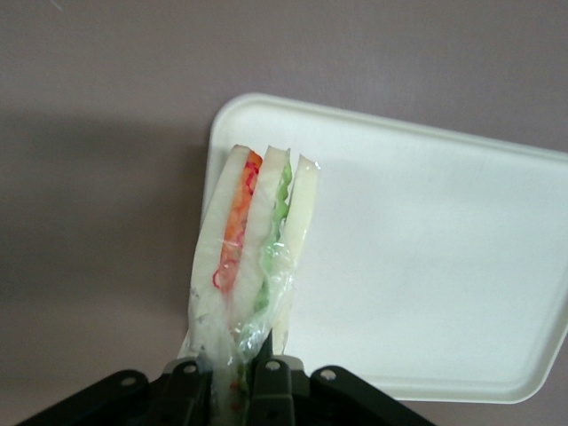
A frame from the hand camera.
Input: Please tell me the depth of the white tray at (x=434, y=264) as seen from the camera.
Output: Maybe 328 millimeters.
